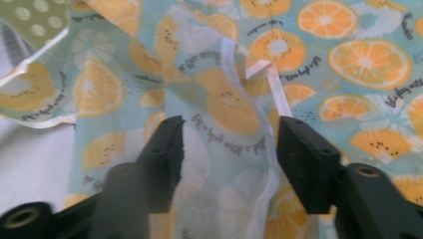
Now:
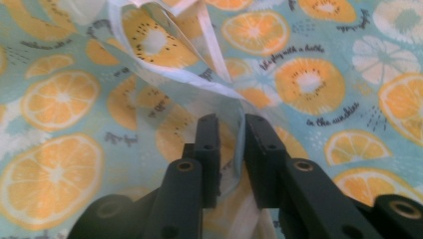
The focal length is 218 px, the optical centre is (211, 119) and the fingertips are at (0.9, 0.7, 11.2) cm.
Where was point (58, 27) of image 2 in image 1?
[164, 63]
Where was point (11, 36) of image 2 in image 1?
[128, 71]
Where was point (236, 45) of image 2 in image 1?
[351, 78]
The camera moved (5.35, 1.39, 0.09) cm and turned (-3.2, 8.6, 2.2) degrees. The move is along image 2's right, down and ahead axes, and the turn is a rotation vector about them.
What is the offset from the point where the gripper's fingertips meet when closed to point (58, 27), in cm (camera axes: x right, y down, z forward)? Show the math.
Match in image 1: (164, 63)
Lens distortion: small
Corrected for the turn = (164, 63) rotated by (3.2, -8.6, -2.2) degrees = (125, 49)
Parallax in x = 125 - 58 = 67 px
Pixels from centre = 125 - 211 = -86 px
Depth = (focal length * move right - pixels from centre * move ahead) / parallax = (218 * 5.35 - (-86) * 0.09) / 67 = (1166.3 - (-7.74)) / 67 = 1174.04 / 67 = 17.5 cm
Right of the camera ≈ -12.4 cm
Down from the camera ≈ -7.5 cm
From the fingertips = (right, down, depth) - fingertips = (-12.4, -7.5, 17.5) - (0.9, 0.7, 11.2) = (-13.3, -8.2, 6.3) cm
Between the fingers? no
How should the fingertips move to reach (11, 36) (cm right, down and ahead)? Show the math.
Match in image 1: (128, 71)
Lens distortion: small
Corrected for the turn = (128, 71) rotated by (3.2, -8.6, -2.2) degrees = (84, 58)
Parallax in x = 84 - 11 = 73 px
Pixels from centre = 84 - 211 = -127 px
Depth = (focal length * move right - pixels from centre * move ahead) / parallax = (218 * 5.35 - (-127) * 0.09) / 73 = (1166.3 - (-11.43)) / 73 = 1177.73 / 73 = 16.1 cm
Right of the camera = (x - centre x) * depth / focal length = (11 - 211) * 16.1 / 218 = -14.8 cm
Down from the camera = (y - centre y) * depth / focal length = (36 - 119) * 16.1 / 218 = -6.1 cm
From the fingertips = (right, down, depth) - fingertips = (-14.8, -6.1, 16.1) - (0.9, 0.7, 11.2) = (-15.7, -6.8, 4.9) cm
Between the fingers? no
